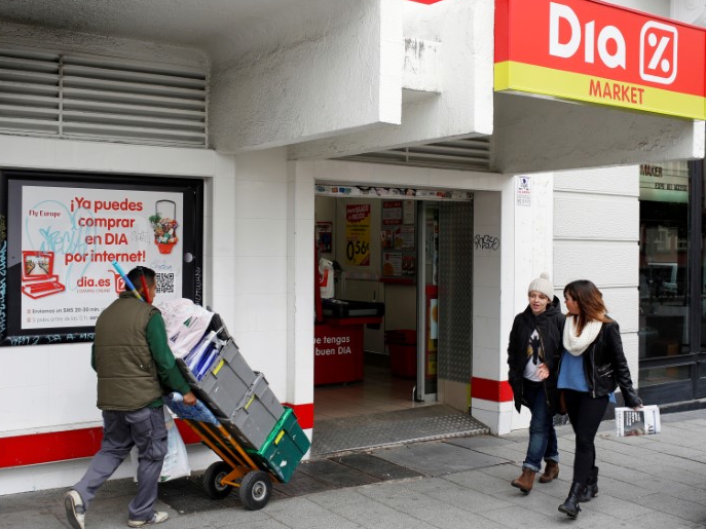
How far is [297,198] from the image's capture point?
7.26 metres

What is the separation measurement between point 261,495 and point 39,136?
3.07 metres

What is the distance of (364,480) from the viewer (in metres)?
6.86

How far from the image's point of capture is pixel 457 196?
8774mm

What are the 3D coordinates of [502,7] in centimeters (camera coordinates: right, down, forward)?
(98, -170, 557)

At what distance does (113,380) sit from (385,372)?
6928mm

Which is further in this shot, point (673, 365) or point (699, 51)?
point (673, 365)

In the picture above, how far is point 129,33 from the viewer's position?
643cm

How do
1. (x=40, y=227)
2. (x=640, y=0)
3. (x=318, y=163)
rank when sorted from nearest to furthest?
(x=40, y=227) < (x=318, y=163) < (x=640, y=0)

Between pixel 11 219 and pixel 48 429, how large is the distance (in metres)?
1.56

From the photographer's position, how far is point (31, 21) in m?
6.04

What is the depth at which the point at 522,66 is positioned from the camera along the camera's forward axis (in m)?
5.62

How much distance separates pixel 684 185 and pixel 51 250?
7925 mm

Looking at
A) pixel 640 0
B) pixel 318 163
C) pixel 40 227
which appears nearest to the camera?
pixel 40 227

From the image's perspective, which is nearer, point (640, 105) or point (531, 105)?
point (640, 105)

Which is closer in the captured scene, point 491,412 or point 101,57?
point 101,57

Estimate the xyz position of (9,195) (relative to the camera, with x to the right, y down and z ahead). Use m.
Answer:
(-2.47, -0.50, 6.00)

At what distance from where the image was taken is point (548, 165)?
26.6ft

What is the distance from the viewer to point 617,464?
7.63 metres

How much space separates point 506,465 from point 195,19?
4.58 meters

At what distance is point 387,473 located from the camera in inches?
279

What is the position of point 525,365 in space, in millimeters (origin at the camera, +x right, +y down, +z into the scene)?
(1330, 776, 6516)

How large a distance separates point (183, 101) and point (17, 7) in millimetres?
1467
